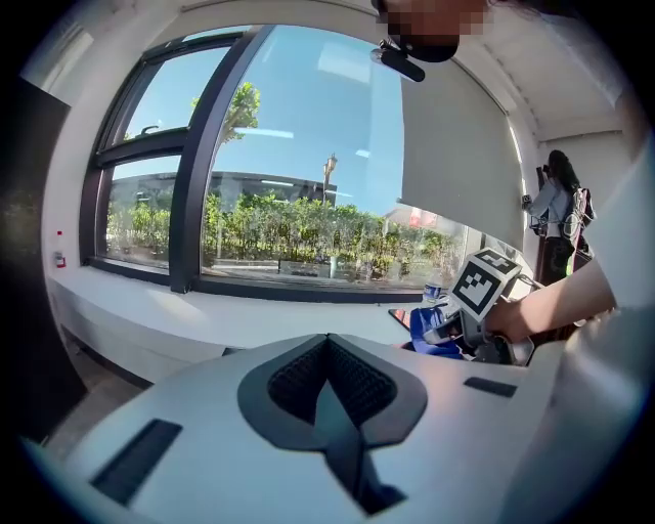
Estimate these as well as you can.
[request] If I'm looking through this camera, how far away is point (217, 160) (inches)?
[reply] In this image, the depth of point (217, 160) is roughly 21.7 inches.
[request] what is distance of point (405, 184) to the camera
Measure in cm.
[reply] In this image, the depth of point (405, 184) is roughly 64.8 centimetres.
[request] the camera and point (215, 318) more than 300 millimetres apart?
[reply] yep
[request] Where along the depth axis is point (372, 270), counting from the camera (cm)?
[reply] Point (372, 270) appears at a camera distance of 78.8 centimetres.
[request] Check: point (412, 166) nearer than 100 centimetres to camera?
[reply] yep
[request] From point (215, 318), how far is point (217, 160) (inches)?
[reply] Between point (215, 318) and point (217, 160), the distance is 26.6 inches.
